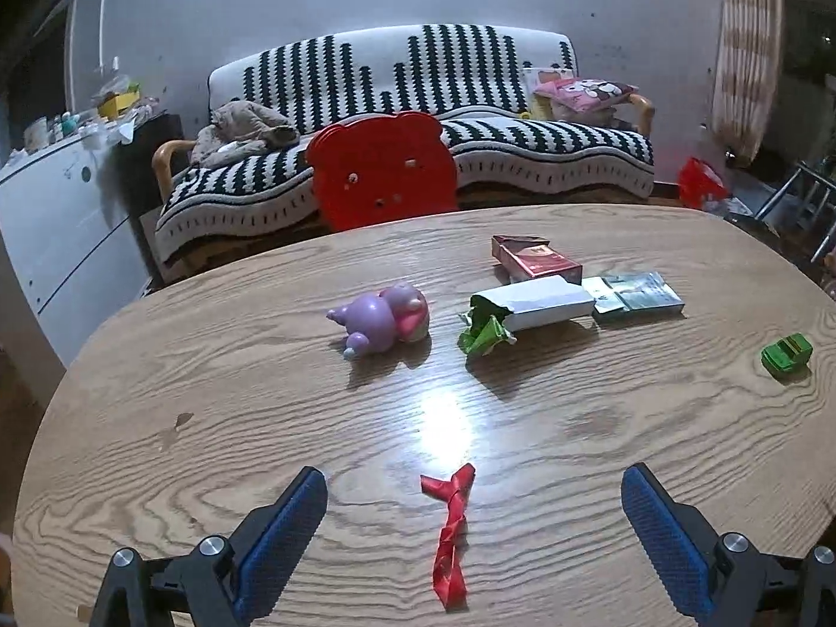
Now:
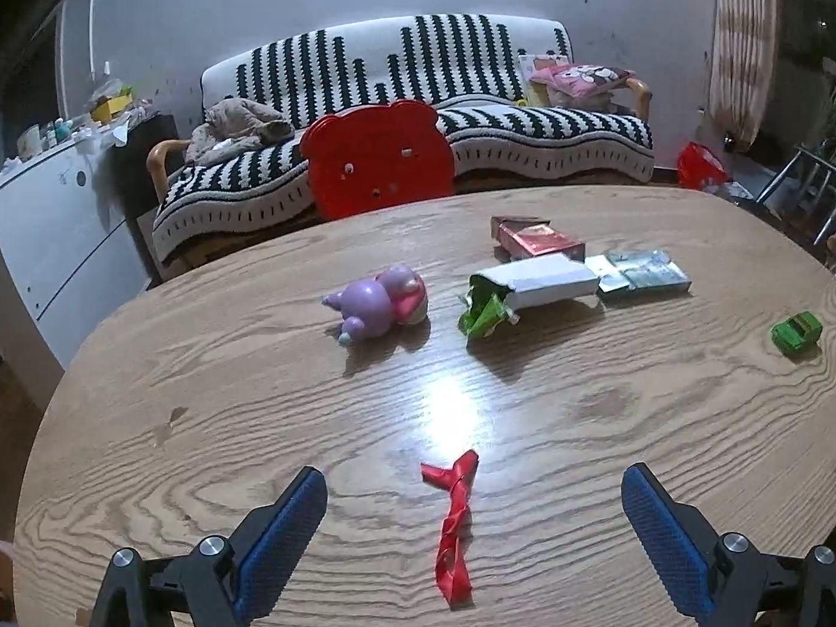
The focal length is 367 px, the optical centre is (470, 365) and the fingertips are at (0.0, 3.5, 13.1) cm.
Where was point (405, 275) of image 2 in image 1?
[408, 293]
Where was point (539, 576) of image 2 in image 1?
[529, 582]
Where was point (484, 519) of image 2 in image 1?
[479, 529]
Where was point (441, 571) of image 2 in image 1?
[438, 576]
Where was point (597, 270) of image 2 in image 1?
[593, 292]
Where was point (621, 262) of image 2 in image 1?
[617, 284]
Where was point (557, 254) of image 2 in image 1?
[555, 276]
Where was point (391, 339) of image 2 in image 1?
[393, 355]
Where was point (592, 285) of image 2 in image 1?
[588, 307]
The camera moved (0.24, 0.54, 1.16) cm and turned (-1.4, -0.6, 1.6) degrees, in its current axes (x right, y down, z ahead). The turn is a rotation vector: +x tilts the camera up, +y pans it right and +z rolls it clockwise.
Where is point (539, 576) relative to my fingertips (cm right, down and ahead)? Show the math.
In image 1: (529, 582)
Lens distortion: too large to triangulate
Depth ≈ 14.9 cm
Right of the camera ≈ 3.2 cm
Down from the camera ≈ 9.9 cm
Offset = (right, down, depth) − fingertips = (3.2, 9.9, 14.9) − (0.0, 3.5, 13.1) = (3.2, 6.4, 1.8) cm
Between the fingers? no
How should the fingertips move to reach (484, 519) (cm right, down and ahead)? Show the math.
In image 1: (479, 529)
Lens distortion: small
Corrected for the turn = (479, 529) rotated by (1.4, 0.6, -1.6) degrees = (487, 518)
Parallax in x = 487 − 484 = 3 px, too small to triangulate
Depth ≈ 17.1 cm
Right of the camera ≈ 0.7 cm
Down from the camera ≈ 7.7 cm
Offset = (right, down, depth) − fingertips = (0.7, 7.7, 17.1) − (0.0, 3.5, 13.1) = (0.7, 4.2, 4.0) cm
Between the fingers? no
